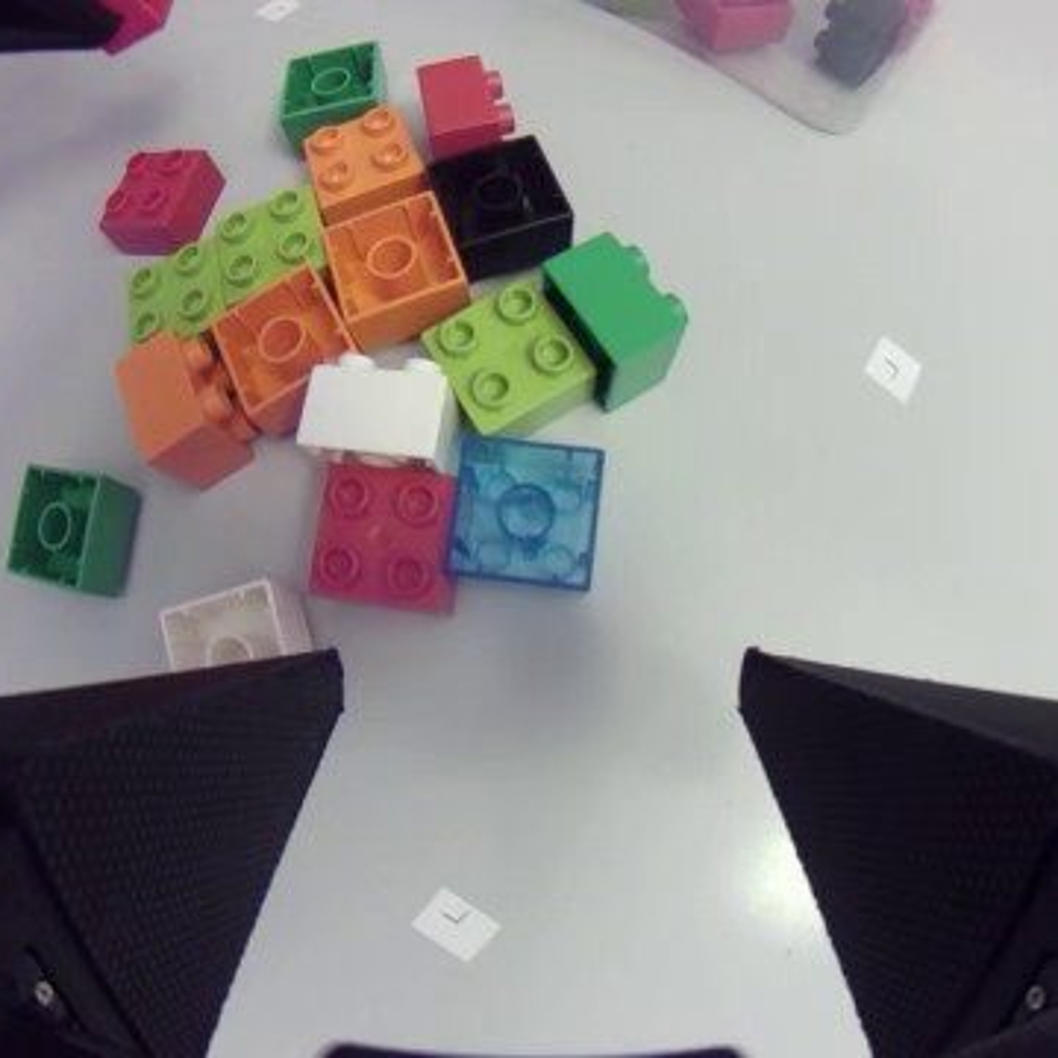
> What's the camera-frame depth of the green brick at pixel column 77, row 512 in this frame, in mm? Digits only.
149
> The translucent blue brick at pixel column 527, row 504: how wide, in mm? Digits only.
30
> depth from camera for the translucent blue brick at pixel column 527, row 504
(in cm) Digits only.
14.7
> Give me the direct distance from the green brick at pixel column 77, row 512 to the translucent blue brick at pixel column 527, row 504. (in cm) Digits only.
12.3
